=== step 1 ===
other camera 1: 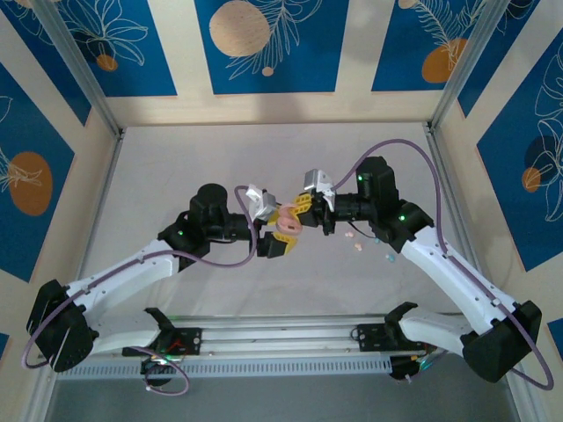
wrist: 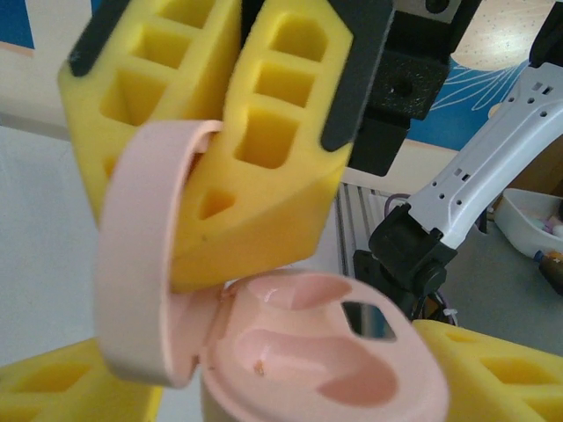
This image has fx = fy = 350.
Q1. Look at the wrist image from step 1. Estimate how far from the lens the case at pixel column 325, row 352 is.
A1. 58 mm, roughly.

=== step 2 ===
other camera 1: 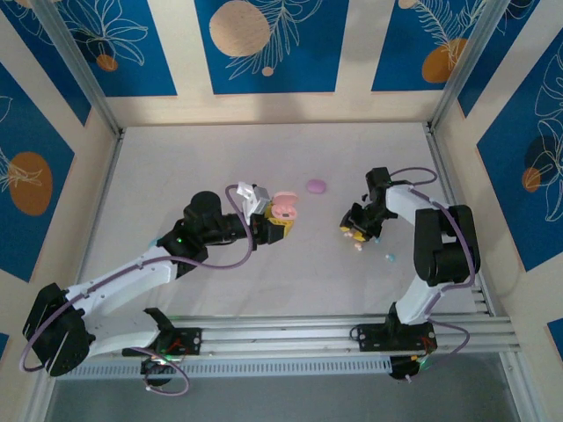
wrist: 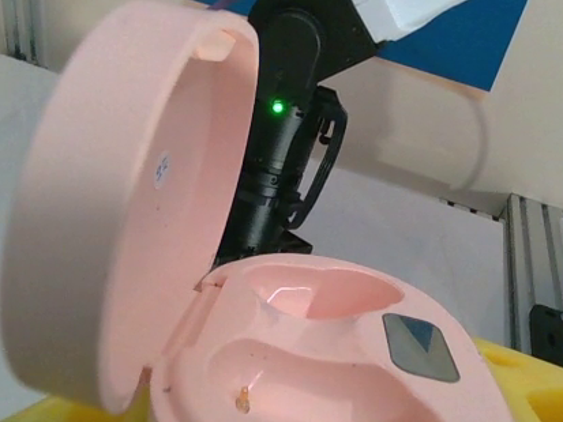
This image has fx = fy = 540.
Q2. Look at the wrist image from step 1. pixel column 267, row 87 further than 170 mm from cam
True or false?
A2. False.

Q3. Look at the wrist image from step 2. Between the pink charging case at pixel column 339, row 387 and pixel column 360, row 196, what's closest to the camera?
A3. I'd say the pink charging case at pixel column 339, row 387.

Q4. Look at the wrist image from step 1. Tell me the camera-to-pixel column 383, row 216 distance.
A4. Depth: 659 mm.

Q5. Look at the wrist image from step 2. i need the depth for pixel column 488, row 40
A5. About 597 mm.

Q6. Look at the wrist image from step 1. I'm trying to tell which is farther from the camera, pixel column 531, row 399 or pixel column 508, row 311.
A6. Pixel column 508, row 311 is further.

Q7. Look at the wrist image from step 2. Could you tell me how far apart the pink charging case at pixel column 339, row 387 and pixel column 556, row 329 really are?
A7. Straight line: 491 mm.

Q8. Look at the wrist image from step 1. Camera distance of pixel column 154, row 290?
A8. Estimated at 49 mm.

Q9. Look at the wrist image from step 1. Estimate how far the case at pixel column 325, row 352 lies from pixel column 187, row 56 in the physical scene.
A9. approx 59 mm

